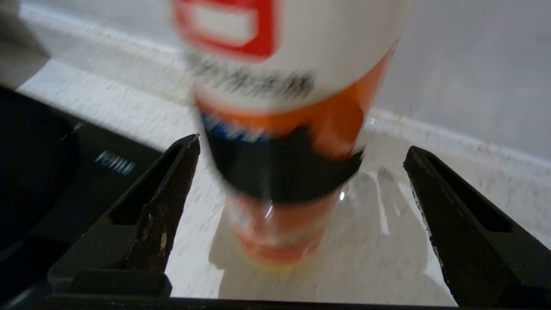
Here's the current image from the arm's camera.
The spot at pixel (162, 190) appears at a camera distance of 0.093 metres.
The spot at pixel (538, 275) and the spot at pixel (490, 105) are 0.137 metres apart.
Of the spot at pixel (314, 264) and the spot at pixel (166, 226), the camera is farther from the spot at pixel (314, 264).
